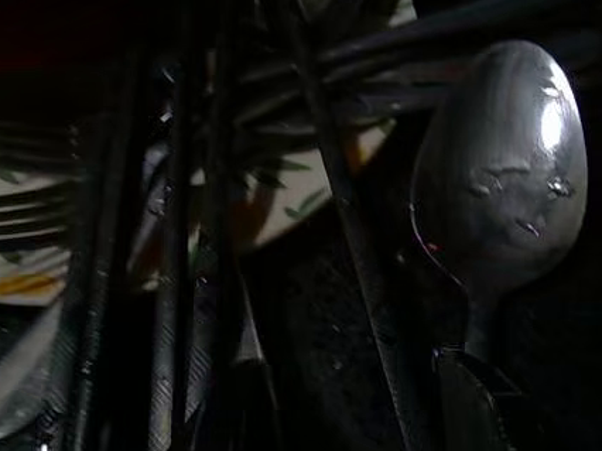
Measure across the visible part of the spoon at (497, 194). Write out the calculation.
True span ≈ 4.4 cm
Endpoints: (424, 140), (569, 248)
Span in the image = √((569 − 424)² + (248 − 140)²) = 181 px
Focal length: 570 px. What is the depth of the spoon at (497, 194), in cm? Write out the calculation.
Depth = focal length × true span ÷ span in the image = 570 × 4.4 ÷ 181 = 13.9 cm
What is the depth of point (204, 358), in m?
0.120
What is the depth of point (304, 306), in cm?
13.5
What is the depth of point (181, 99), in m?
0.154
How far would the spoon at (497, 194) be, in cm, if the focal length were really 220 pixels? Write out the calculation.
Depth = focal length × true span ÷ span in the image = 220 × 4.4 ÷ 181 = 5.3 cm
